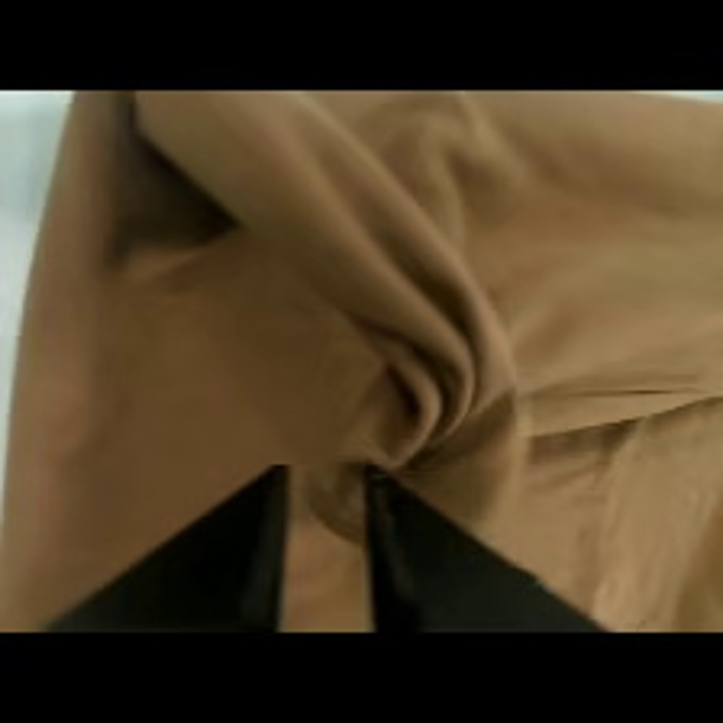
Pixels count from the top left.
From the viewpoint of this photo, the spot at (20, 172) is 19.8cm away.
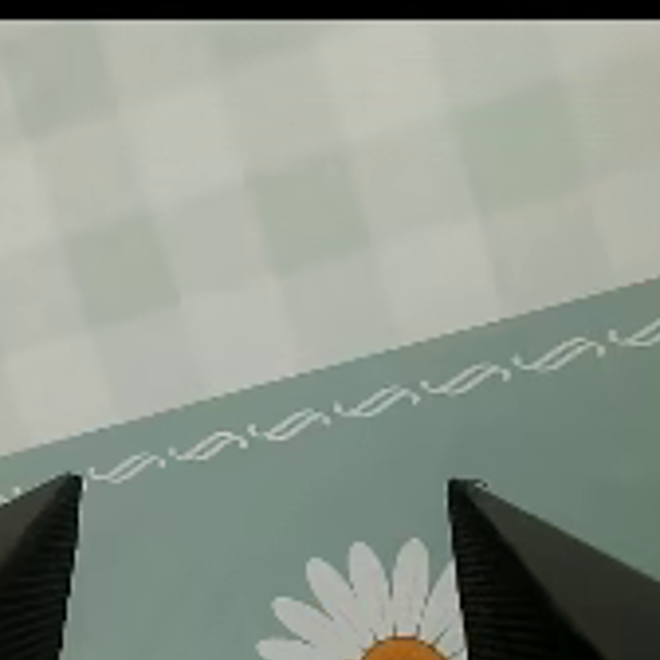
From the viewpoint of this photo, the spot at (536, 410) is 35.4cm away.
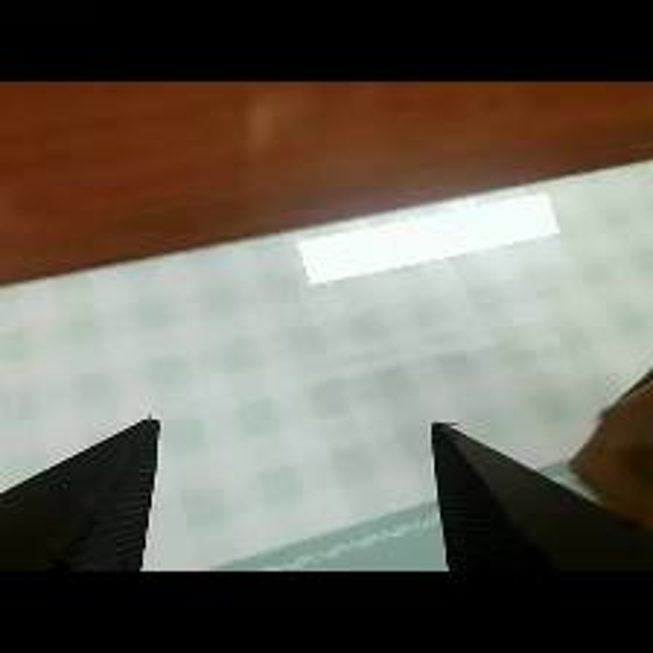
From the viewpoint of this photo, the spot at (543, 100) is 103.7cm away.
